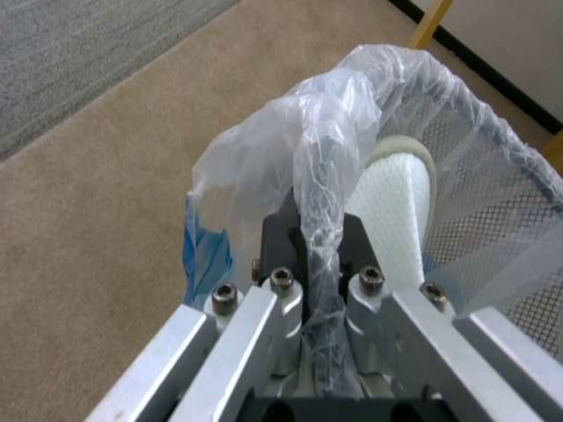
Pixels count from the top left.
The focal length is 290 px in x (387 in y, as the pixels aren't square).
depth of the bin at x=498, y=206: 0.198 meters.
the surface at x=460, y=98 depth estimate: 0.172 meters.
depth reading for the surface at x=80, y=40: 0.608 meters.
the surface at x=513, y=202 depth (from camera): 0.194 meters.
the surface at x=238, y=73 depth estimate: 0.730 meters.
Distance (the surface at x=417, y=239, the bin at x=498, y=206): 0.081 meters.
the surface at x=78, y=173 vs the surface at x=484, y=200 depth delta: 0.276 meters.
